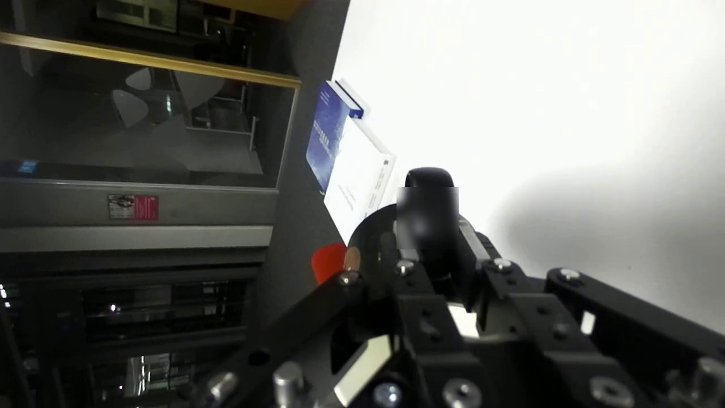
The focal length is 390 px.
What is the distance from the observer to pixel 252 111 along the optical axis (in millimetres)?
5550

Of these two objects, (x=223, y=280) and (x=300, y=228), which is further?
(x=223, y=280)

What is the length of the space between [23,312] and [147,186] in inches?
90.03

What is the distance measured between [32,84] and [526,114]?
5.41 m

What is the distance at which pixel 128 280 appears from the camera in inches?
177.66

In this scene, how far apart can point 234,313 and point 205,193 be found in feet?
7.67

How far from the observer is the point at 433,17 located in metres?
0.65

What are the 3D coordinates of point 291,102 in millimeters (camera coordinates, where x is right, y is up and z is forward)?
(-656, 1012, 3894)

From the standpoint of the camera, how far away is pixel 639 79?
359mm

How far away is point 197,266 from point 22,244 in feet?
5.60

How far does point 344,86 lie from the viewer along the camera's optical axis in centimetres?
98.2

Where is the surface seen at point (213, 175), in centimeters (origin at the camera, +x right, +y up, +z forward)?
(-158.6, 31.2, 428.7)

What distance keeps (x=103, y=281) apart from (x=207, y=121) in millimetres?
2314

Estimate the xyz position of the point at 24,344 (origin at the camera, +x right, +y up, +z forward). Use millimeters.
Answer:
(-3955, -1683, 4624)

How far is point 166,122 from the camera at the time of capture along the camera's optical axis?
12.568 feet

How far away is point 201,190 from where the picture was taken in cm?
402.0

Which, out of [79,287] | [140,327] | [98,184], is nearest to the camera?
[98,184]

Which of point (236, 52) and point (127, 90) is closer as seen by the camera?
point (127, 90)

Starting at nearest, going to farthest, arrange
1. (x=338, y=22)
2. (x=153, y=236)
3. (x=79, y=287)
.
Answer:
(x=338, y=22) < (x=153, y=236) < (x=79, y=287)

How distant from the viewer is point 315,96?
3.36m

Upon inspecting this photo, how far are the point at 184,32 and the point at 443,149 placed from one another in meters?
5.57

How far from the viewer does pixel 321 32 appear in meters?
3.28

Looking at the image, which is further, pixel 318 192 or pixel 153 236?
pixel 153 236
